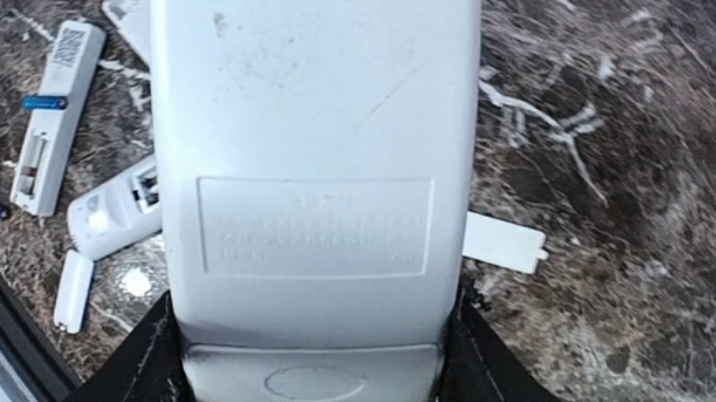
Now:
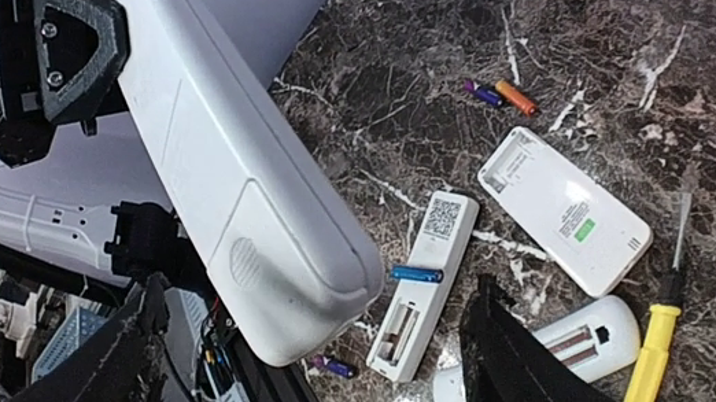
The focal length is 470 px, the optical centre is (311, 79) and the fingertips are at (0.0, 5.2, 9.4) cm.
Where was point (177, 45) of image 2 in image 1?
out of view
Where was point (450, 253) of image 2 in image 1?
[74, 80]
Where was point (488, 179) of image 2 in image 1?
[114, 8]
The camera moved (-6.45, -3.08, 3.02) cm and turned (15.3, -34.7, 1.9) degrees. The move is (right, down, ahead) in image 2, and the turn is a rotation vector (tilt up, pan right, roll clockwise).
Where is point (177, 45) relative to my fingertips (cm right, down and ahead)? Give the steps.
In image 1: out of view, so can't triangulate
Depth ~ 11.9 cm
Right of the camera = (x - centre x) * depth / focal length = (177 - 311) * 11.9 / 470 = -3.4 cm
Down from the camera = (y - centre y) * depth / focal length = (45 - 79) * 11.9 / 470 = -0.9 cm
From the fingertips = (right, down, depth) - fingertips = (-3.4, -0.9, 11.9) - (0.0, 5.2, 9.4) = (-3.4, -6.1, 2.5) cm
Between the fingers? no
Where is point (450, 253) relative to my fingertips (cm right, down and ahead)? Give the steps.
In image 1: (74, 80)
Lens distortion: too large to triangulate
Depth ~ 31.2 cm
Right of the camera ~ 10.0 cm
Down from the camera ~ 12.5 cm
From the fingertips = (right, down, depth) - fingertips = (10.0, 12.5, 31.2) - (0.0, 5.2, 9.4) = (10.0, 7.3, 21.8) cm
Between the fingers? no
